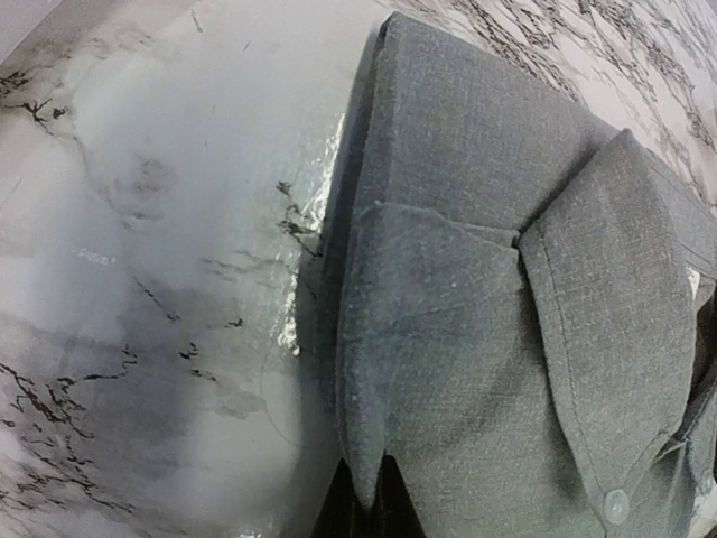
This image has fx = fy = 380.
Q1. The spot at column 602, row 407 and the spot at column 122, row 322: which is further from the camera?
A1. The spot at column 602, row 407.

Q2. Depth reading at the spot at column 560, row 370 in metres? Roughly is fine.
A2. 0.11 m.

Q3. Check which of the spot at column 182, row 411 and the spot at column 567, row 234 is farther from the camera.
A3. The spot at column 567, row 234.

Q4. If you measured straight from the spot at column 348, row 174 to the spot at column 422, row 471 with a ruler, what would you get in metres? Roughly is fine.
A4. 0.09 m.

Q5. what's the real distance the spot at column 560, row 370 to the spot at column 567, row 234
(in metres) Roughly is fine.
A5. 0.04 m.

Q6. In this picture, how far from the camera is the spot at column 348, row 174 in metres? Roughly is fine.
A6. 0.10 m.

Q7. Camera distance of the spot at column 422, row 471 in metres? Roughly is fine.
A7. 0.10 m.

